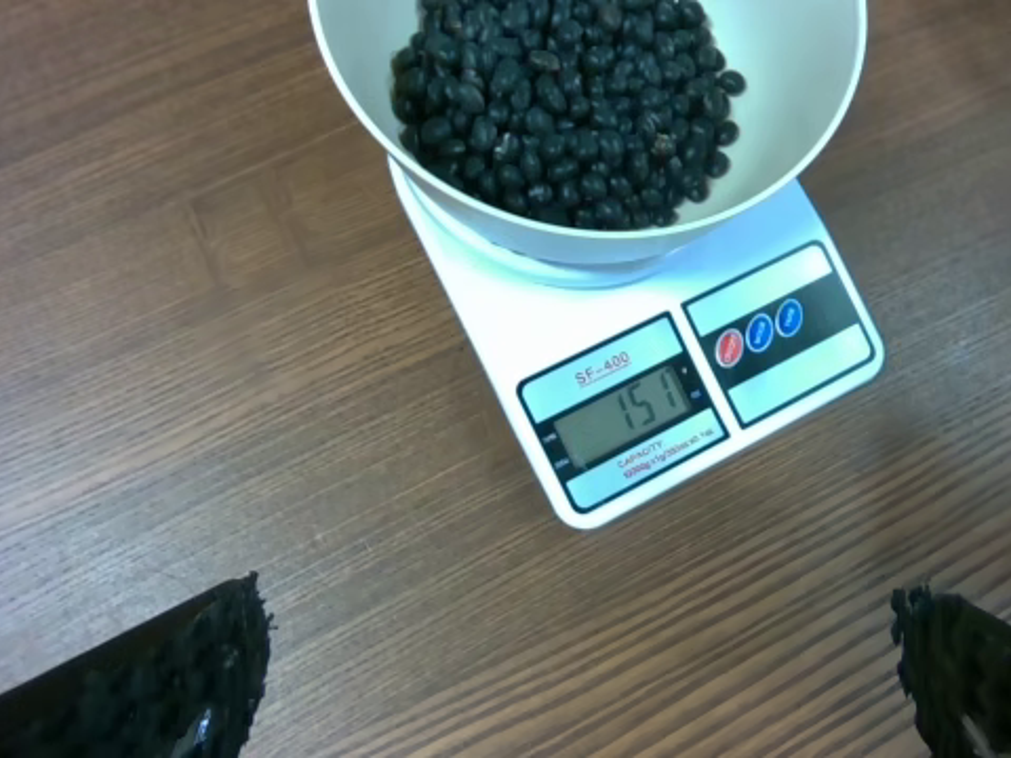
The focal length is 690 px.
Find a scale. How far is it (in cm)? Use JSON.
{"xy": [656, 358], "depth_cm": 26.8}
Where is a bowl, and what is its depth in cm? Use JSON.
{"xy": [793, 41], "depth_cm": 24.3}
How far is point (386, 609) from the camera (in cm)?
25.7
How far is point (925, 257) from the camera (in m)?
0.315
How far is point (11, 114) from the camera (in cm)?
27.8
